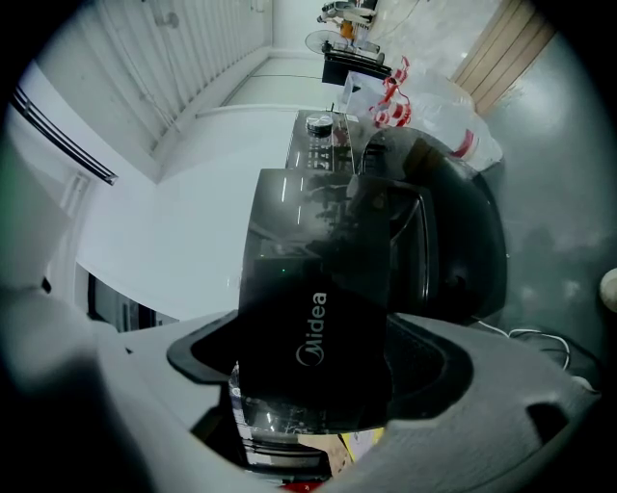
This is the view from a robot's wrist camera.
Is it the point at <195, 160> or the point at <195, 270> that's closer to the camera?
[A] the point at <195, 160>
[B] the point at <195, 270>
B
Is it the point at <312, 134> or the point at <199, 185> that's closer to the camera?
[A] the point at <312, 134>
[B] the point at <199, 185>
A
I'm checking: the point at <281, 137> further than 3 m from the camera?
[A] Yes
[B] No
B
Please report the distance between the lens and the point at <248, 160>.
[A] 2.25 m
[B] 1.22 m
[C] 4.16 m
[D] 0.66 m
B
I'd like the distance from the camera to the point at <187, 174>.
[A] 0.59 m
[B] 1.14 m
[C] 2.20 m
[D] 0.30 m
B
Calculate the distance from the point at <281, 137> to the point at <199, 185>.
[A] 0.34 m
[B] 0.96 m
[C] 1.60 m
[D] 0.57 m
B
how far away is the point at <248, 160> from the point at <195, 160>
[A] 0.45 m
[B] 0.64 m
B
